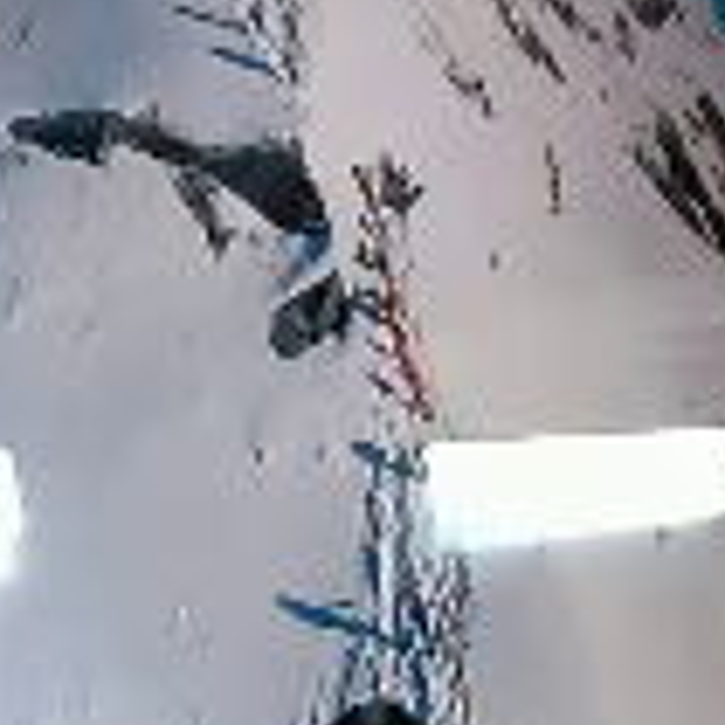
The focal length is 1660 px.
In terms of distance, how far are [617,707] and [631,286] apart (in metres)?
0.238

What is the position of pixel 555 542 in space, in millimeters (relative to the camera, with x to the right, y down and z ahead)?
(87, 81, 743)

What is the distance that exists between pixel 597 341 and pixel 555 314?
2.7 cm

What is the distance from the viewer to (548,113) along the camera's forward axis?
882 mm

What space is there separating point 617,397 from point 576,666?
15.5 centimetres

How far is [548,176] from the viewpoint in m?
0.859

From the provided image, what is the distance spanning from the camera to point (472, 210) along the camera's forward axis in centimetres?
80.9

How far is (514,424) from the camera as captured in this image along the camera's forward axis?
764 mm

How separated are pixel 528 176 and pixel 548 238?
0.035 metres

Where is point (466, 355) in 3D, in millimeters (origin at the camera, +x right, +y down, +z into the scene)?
(47, -3, 765)

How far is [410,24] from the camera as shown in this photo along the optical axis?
84.2 cm

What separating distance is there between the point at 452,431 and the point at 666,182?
0.857 feet

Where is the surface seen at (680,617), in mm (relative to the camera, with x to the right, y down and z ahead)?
(149, 120, 775)

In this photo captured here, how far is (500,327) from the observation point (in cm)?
78.6

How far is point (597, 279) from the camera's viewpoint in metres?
0.848

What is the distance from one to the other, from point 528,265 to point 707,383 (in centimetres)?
12.5

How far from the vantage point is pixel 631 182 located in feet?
2.963

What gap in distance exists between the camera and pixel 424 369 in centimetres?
73.7
